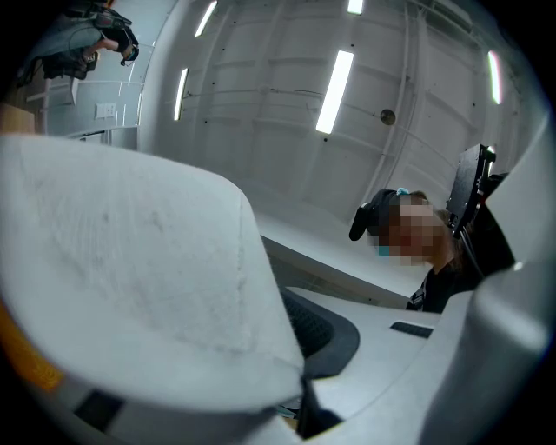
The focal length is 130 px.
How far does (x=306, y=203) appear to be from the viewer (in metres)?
2.575

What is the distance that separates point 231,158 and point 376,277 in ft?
11.390

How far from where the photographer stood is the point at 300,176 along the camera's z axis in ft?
7.947

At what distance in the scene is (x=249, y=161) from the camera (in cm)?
270.0

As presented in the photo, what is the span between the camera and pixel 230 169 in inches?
115.17

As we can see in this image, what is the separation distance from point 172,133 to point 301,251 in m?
4.633

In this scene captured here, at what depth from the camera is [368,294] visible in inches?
47.56

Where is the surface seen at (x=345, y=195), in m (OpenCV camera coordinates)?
(1.221, -0.492, 2.180)

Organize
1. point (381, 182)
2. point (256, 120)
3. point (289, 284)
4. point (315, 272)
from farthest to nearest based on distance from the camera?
point (289, 284), point (256, 120), point (381, 182), point (315, 272)

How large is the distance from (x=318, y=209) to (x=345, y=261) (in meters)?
1.285

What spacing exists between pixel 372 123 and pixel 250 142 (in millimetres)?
2302

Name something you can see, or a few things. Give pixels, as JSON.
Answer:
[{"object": "shade", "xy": [130, 260]}]

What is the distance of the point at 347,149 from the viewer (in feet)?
6.177

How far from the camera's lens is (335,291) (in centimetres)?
279.8

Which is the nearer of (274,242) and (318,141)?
(274,242)

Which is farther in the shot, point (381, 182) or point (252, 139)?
point (252, 139)

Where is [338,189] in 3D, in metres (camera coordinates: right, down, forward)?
(1.100, -0.588, 2.207)

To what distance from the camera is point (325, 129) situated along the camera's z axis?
1.255m
